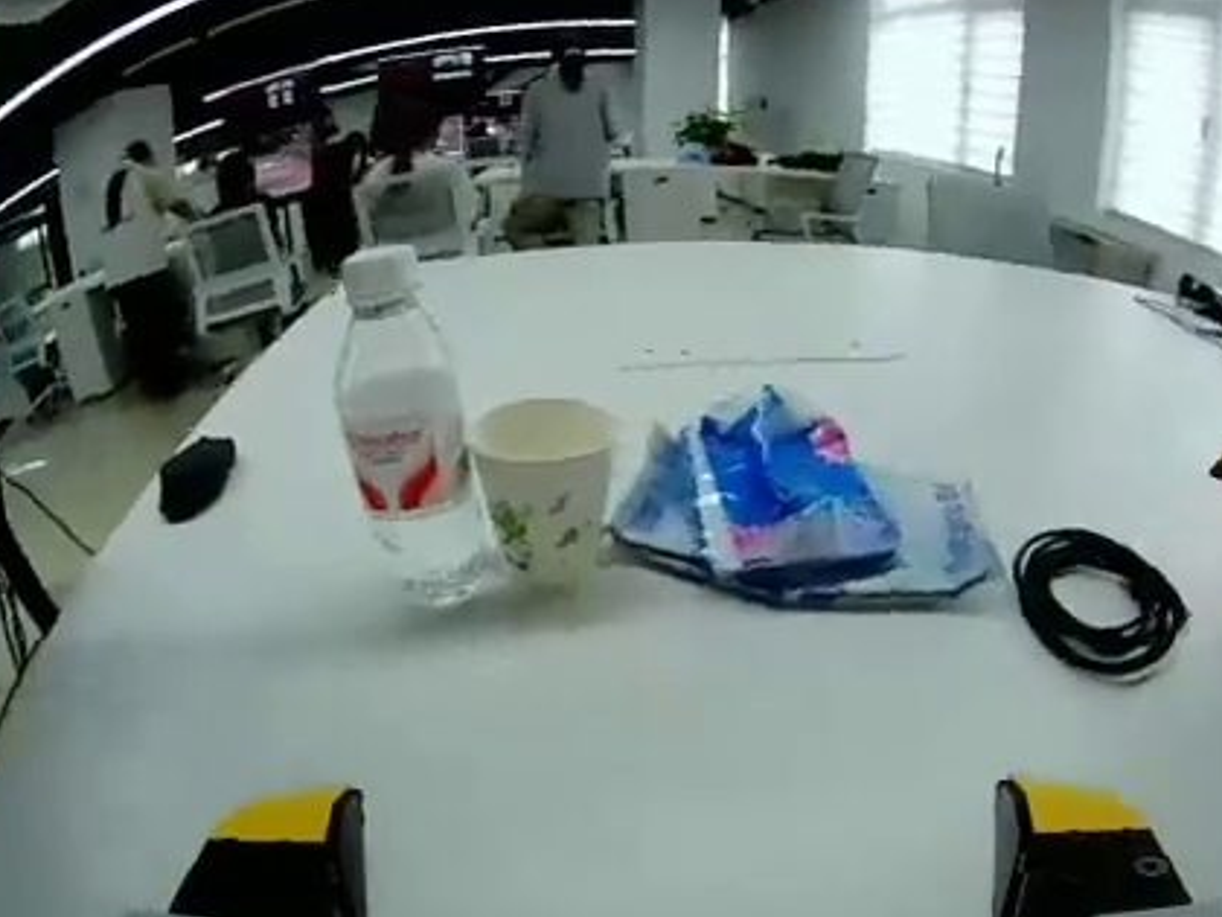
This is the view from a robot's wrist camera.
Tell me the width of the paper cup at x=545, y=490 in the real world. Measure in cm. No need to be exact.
About 6cm.

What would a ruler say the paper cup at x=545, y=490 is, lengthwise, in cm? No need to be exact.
About 9cm.

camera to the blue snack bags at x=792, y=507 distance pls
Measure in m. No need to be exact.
About 0.32m.

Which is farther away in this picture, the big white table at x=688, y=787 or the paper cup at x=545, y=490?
The paper cup.

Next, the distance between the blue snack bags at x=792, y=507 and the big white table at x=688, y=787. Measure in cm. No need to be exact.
About 16cm.

